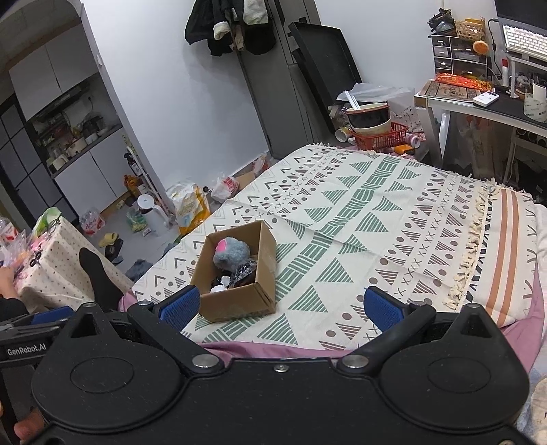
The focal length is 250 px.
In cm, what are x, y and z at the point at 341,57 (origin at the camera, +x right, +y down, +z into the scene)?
(28.7, -79.7, 100.0)

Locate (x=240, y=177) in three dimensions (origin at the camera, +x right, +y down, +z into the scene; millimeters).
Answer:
(-299, -350, 1834)

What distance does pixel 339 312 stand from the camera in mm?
441

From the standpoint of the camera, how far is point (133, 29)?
3.205 ft

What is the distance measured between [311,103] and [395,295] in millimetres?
855

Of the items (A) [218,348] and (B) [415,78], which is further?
(B) [415,78]

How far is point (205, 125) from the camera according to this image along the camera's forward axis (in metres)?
1.584

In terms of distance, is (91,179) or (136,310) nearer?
(136,310)

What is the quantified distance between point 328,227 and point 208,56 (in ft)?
4.947

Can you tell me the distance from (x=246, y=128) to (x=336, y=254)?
155.2cm

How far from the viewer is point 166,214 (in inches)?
64.64

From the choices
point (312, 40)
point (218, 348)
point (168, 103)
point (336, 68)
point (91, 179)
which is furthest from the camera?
point (91, 179)

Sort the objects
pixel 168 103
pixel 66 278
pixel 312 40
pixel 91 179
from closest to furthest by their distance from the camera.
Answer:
pixel 66 278 → pixel 312 40 → pixel 168 103 → pixel 91 179

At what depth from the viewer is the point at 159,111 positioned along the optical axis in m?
1.338

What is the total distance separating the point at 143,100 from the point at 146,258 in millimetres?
1013

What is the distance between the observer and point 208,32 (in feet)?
3.757

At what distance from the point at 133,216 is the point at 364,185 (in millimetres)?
1789

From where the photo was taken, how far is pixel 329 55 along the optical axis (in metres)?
0.935

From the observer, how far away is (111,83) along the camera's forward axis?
3.480 feet

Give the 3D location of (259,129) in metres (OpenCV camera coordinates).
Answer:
(-0.171, -0.747, 1.904)

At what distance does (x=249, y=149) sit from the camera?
190.0 centimetres

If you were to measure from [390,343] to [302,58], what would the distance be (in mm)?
1096
